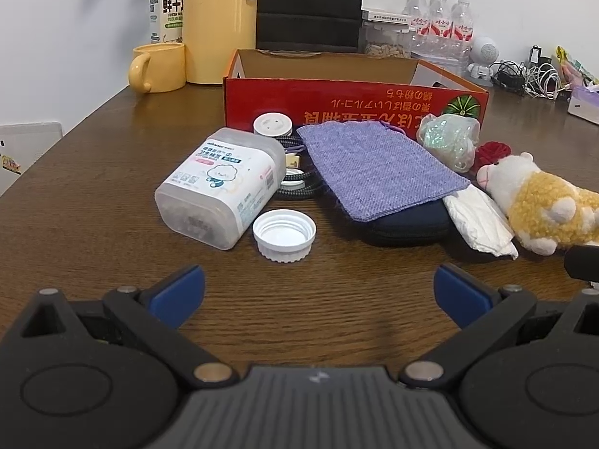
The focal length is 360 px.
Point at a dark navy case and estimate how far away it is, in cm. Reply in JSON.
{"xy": [407, 228], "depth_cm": 24.5}
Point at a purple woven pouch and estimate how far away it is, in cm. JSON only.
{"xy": [380, 170], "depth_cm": 28.0}
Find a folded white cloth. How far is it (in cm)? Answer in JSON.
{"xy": [480, 218], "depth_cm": 24.6}
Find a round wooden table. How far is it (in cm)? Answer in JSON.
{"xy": [80, 165], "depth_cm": 32.5}
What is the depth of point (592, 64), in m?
0.94
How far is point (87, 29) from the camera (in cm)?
75.0
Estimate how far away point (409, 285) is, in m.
0.22
